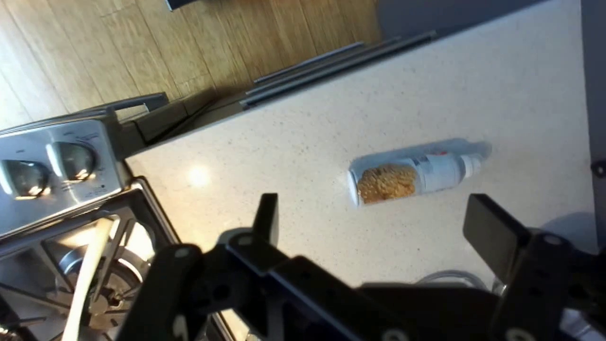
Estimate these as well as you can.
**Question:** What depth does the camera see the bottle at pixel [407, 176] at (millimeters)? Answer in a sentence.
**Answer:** The distance from the camera to the bottle at pixel [407, 176] is 479 mm.

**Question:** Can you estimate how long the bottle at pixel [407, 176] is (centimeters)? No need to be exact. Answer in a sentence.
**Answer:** The real-world length of the bottle at pixel [407, 176] comes to approximately 19 cm.

